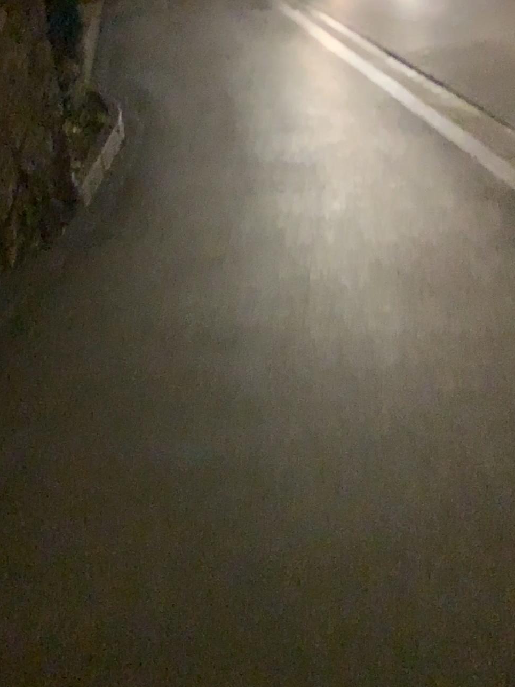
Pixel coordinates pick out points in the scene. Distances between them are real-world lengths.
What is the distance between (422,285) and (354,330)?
0.42 meters

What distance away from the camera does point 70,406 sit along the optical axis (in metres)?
2.57

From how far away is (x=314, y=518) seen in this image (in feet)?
6.82

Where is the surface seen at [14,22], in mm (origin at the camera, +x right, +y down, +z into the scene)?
(-1017, -1341, 3429)

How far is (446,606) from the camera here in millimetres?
1824

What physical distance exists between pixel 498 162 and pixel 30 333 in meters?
2.68

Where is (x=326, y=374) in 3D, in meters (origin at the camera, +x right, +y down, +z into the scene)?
(0.21, 0.09, 2.65)

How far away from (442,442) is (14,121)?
2.23 meters

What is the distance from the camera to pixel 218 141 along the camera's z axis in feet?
16.1

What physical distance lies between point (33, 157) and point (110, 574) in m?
2.28

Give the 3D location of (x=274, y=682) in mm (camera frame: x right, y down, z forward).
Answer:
(32, 648, 1680)

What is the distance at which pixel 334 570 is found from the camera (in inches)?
75.8

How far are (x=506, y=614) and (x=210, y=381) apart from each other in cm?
116

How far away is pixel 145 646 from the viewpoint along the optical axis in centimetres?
177

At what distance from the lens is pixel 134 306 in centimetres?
313

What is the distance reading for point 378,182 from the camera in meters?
4.18

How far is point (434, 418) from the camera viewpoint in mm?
2416

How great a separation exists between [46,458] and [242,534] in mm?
638
